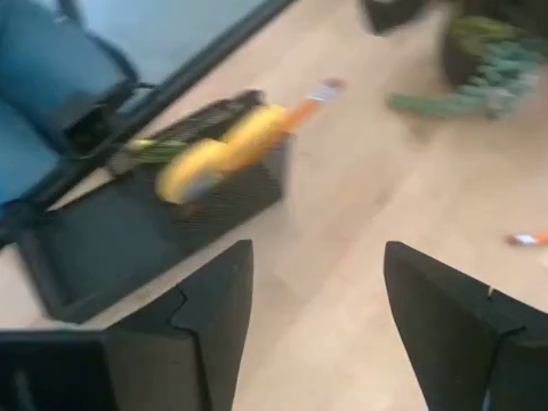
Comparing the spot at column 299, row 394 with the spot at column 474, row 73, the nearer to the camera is the spot at column 299, row 394.
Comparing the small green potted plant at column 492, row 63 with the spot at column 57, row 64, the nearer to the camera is the small green potted plant at column 492, row 63.
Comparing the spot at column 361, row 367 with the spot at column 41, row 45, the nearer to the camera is the spot at column 361, row 367.
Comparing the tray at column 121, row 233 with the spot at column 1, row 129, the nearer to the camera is the tray at column 121, row 233.
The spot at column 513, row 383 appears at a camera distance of 5.7 cm.
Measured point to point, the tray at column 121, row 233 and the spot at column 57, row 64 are 48.6 cm apart.
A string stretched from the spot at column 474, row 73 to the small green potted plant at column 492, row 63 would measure 2.1 cm.
